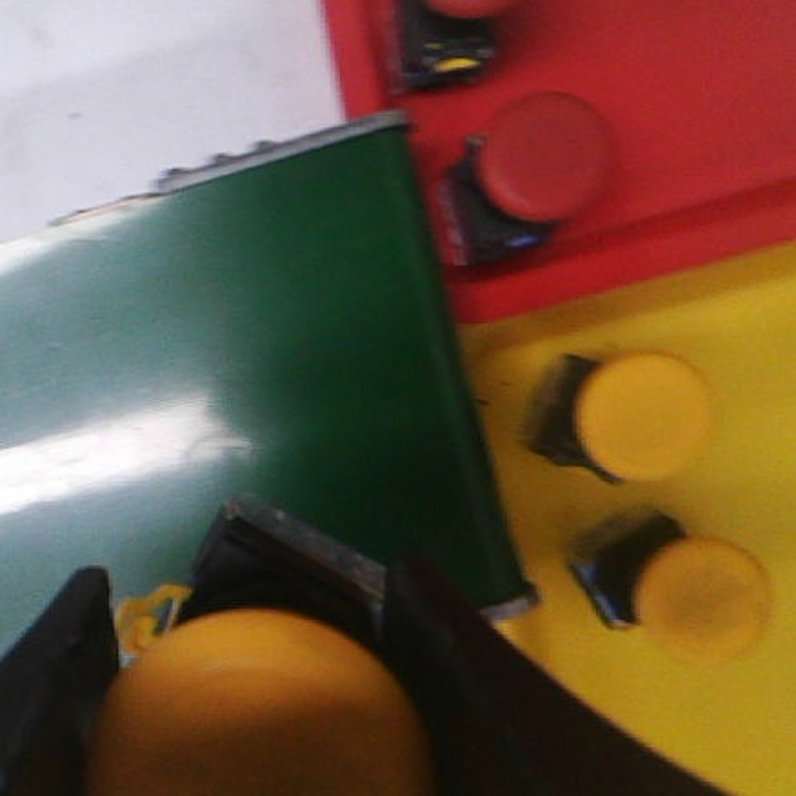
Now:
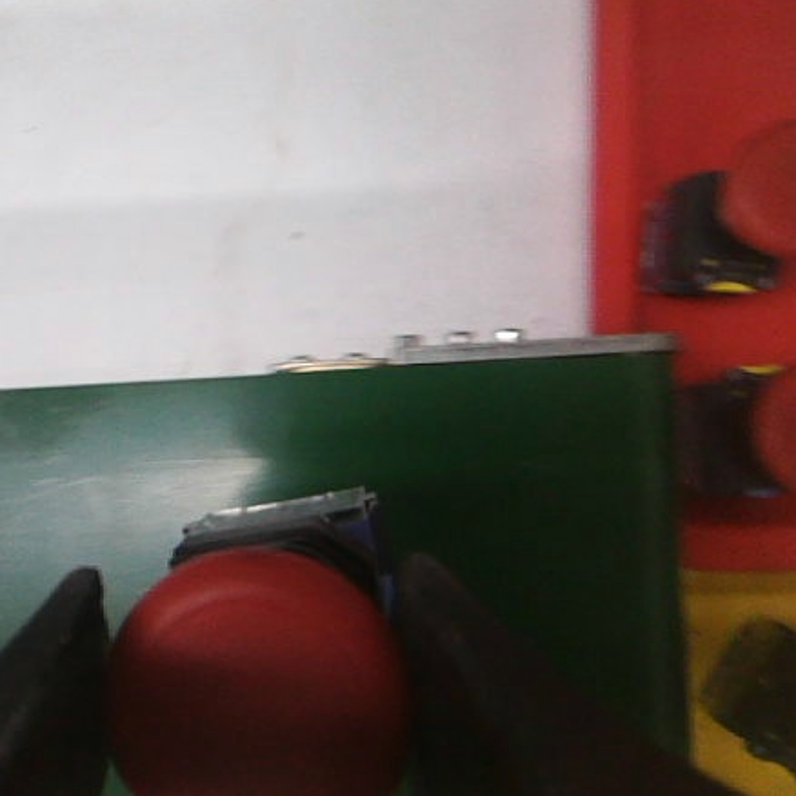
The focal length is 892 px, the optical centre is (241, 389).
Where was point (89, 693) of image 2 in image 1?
on the gripper
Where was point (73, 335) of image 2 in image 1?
out of view
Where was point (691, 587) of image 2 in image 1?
[487, 347]
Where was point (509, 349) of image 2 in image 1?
[256, 157]
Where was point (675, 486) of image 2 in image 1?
[427, 243]
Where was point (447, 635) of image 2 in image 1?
on the gripper
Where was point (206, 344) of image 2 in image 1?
[15, 238]
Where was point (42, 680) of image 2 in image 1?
on the gripper
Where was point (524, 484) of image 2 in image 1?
[298, 273]
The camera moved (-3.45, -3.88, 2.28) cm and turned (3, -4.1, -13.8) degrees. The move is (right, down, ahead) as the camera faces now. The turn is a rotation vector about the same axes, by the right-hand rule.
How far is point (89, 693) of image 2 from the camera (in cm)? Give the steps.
Same point in image 1: it moves with the camera, so can't triangulate
Depth by eye ≈ 9.5 cm
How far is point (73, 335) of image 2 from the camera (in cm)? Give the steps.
Same point in image 1: out of view, so can't triangulate
Depth by eye ≈ 32.9 cm
